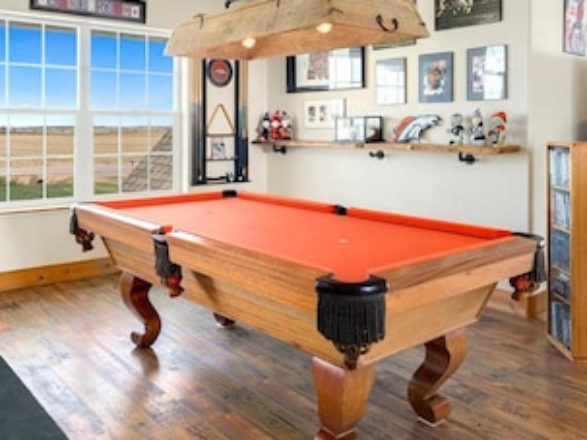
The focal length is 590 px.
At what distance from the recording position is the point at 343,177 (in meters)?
5.48

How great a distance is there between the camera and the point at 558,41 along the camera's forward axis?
4.27 metres

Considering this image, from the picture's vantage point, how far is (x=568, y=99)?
4.44 metres

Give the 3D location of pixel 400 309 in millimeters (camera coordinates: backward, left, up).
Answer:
(-2094, -365, -300)

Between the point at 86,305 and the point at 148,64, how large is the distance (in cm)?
234

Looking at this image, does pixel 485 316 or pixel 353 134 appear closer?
pixel 485 316

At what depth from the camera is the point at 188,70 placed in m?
5.49

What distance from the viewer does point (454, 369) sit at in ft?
9.01

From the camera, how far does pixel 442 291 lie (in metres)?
2.23

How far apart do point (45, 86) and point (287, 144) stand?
231 cm

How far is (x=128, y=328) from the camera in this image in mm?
3848

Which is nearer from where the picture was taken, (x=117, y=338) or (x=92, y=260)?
(x=117, y=338)

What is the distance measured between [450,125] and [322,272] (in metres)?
2.82

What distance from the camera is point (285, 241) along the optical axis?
2.66m

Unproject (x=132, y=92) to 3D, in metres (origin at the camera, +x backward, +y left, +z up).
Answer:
(-5.25, 1.49, 1.19)

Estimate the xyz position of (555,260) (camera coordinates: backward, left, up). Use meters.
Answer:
(-3.71, -1.59, -0.23)

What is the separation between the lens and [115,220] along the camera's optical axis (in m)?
3.14

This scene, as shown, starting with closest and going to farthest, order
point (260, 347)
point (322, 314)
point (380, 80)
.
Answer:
point (322, 314) < point (260, 347) < point (380, 80)

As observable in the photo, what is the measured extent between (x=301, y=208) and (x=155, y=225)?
3.28ft

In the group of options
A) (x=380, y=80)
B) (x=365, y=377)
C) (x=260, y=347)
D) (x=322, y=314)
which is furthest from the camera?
(x=380, y=80)

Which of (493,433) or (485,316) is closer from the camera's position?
(493,433)

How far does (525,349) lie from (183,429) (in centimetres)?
210

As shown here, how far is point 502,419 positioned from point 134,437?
161cm
